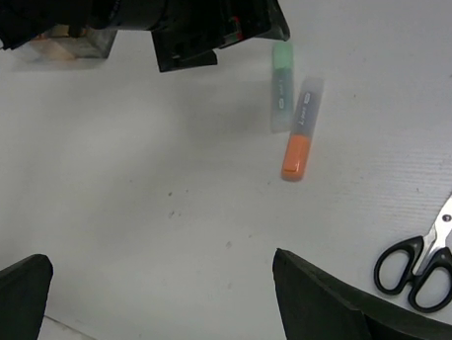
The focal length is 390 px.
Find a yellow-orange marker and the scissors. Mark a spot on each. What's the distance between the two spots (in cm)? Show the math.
Yellow-orange marker: pixel (296, 157), depth ~ 41.8 cm
Scissors: pixel (427, 252), depth ~ 34.6 cm
Difference across the image ~ 13.4 cm
Depth difference = 41.8 - 34.6 = 7.2 cm
Distance = sqrt(difference across the image**2 + depth difference**2) = sqrt(13.4**2 + 7.2**2) = 15.2 cm
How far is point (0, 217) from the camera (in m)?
0.667
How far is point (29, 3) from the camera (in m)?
0.240
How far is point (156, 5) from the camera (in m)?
0.295
